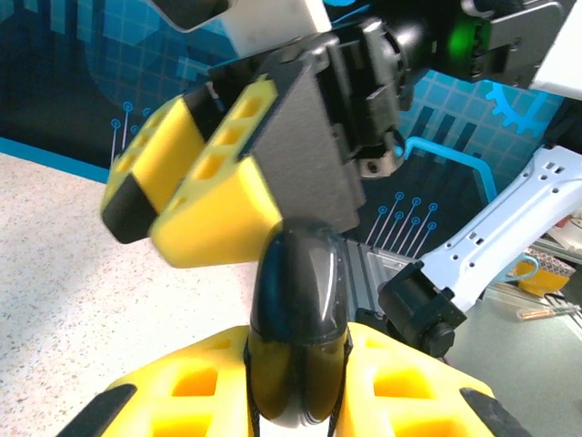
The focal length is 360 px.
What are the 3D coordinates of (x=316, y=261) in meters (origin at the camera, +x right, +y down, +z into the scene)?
(0.005, 0.009, 0.070)

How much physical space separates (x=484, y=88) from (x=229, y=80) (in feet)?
1.938

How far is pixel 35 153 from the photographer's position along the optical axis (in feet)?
2.202

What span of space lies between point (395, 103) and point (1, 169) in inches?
26.68

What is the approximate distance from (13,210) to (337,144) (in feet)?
1.836

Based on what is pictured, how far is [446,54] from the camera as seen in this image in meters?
0.204

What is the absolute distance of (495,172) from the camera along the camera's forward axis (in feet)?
2.194

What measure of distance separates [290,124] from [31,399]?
1.179ft

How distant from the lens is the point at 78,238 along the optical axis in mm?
496

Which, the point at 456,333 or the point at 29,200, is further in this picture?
the point at 456,333

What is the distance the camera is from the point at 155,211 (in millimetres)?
146

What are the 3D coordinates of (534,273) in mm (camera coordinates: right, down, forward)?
(523, 119, 753)

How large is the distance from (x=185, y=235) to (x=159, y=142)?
2.37 inches

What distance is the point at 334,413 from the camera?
0.243 ft

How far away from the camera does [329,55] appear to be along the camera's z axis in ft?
0.395

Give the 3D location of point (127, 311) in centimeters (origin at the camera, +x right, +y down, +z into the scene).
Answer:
(-19.4, 11.2, 41.9)

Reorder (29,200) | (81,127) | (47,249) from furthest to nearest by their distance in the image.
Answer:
(81,127), (29,200), (47,249)

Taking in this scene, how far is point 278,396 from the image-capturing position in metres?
0.070

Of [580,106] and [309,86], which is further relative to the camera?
[580,106]

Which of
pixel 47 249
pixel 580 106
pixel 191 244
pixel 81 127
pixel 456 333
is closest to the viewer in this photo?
pixel 191 244

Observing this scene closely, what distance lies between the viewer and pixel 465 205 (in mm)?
696

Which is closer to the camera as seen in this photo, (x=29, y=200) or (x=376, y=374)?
(x=376, y=374)

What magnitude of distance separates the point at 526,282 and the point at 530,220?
1.716 ft
